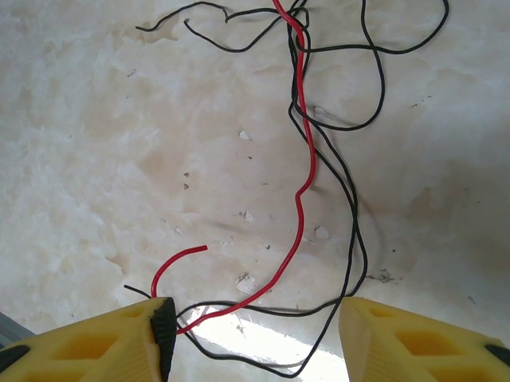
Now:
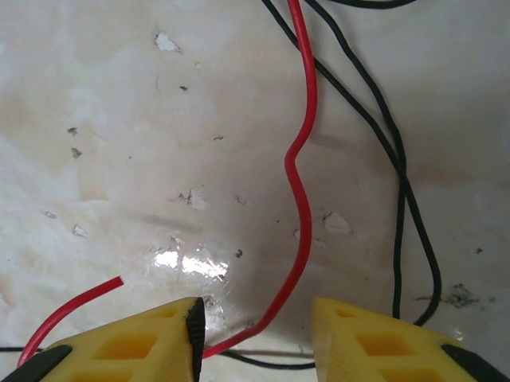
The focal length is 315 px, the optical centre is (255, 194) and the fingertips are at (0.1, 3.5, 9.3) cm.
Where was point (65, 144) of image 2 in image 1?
[181, 181]
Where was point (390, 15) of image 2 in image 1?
[352, 133]
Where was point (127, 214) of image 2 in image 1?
[208, 222]
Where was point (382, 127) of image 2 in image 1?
[346, 185]
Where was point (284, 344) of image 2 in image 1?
[288, 302]
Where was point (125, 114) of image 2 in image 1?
[217, 168]
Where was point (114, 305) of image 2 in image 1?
[190, 276]
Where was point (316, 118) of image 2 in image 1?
[314, 177]
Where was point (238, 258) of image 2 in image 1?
[267, 249]
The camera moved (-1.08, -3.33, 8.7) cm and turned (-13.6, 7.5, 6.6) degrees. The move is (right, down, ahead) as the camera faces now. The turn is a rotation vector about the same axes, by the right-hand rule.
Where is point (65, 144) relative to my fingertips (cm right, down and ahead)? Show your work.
Match in image 1: (181, 181)
Lens distortion: small
Without the rotation = (181, 181) rotated by (13.6, -7.5, -6.6) degrees = (126, 114)
Shift in x = 126 - 65 = 61 px
Pixels from centre = 126 - 255 = -129 px
Depth = (focal length * move right - pixels from centre * move ahead) / shift = (315 * (-1.08) - (-129) * 8.7) / 61 = (-340.2 - (-1122.3)) / 61 = 782.1 / 61 = 12.8 cm
Right of the camera = (x - centre x) * depth / focal length = (65 - 255) * 12.8 / 315 = -7.7 cm
Down from the camera = (y - centre y) * depth / focal length = (144 - 194) * 12.8 / 315 = -2.0 cm
From the fingertips = (right, down, depth) - fingertips = (-7.7, -2.0, 12.8) - (0.1, 3.5, 9.3) = (-7.8, -5.5, 3.5) cm
Between the fingers? no
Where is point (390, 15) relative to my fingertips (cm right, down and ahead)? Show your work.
Match in image 1: (352, 133)
Lens distortion: small
Without the rotation = (352, 133) rotated by (13.6, -7.5, -6.6) degrees = (302, 44)
Shift in x = 302 - 390 = -88 px
Pixels from centre = 302 - 255 = 47 px
Depth = (focal length * move right - pixels from centre * move ahead) / shift = (315 * (-1.08) - 47 * 8.7) / (-88) = (-340.2 - 408.9) / (-88) = -749.1 / (-88) = 8.5 cm
Right of the camera = (x - centre x) * depth / focal length = (390 - 255) * 8.5 / 315 = 3.6 cm
Down from the camera = (y - centre y) * depth / focal length = (15 - 194) * 8.5 / 315 = -4.8 cm
From the fingertips = (right, down, depth) - fingertips = (3.6, -4.8, 8.5) - (0.1, 3.5, 9.3) = (3.5, -8.3, -0.8) cm
Between the fingers? no
